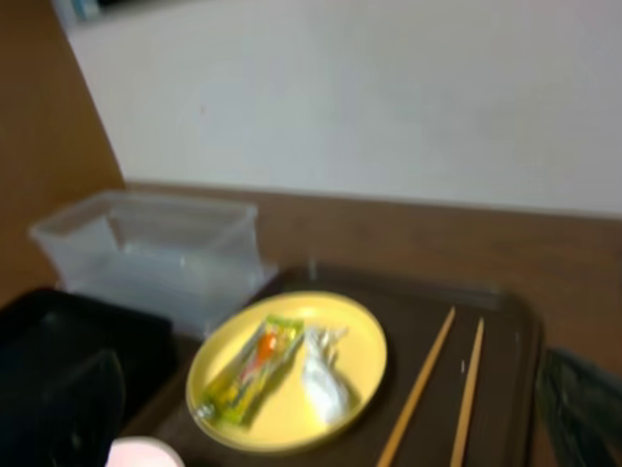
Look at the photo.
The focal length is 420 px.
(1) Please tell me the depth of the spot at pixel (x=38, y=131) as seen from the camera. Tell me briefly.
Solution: About 35.6in from the camera.
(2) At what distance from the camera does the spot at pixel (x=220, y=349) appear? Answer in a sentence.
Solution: The spot at pixel (x=220, y=349) sits about 17.1in away.
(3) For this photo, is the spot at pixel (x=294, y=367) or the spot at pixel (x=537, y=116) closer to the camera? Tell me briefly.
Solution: The spot at pixel (x=294, y=367), by the look of it.
